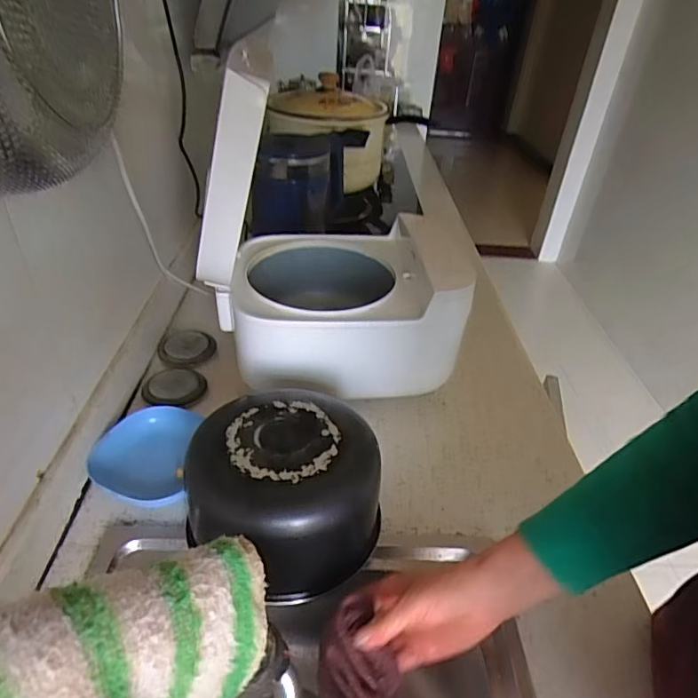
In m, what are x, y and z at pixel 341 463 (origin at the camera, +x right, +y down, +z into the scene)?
(-0.007, 0.104, 0.467)

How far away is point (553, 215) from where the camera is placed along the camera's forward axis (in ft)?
8.315

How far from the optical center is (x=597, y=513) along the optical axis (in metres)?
0.389

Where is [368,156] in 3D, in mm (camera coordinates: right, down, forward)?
(41, -413, 1097)

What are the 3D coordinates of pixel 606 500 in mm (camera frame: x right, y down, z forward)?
(197, 116, 390)

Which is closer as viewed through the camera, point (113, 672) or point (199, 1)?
point (113, 672)

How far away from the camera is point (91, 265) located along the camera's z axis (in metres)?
0.672

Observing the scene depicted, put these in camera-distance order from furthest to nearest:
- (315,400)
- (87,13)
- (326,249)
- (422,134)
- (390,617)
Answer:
(422,134) > (326,249) > (315,400) > (390,617) > (87,13)

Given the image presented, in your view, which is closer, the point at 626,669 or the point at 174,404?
the point at 626,669

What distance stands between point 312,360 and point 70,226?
33.5 cm

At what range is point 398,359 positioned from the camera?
0.635 metres

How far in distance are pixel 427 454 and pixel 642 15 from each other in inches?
89.57

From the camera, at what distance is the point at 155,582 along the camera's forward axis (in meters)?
0.144

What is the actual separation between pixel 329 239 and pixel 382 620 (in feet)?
1.697

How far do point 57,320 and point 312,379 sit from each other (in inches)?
14.61

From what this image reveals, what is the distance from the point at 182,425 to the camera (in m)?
0.611

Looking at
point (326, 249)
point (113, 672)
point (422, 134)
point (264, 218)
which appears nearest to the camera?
point (113, 672)

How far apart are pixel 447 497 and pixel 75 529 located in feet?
1.287

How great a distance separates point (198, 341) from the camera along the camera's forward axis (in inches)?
30.05

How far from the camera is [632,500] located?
0.379m

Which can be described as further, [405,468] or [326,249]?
[326,249]

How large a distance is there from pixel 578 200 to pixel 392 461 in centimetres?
235.6

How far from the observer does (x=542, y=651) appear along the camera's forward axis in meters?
0.441
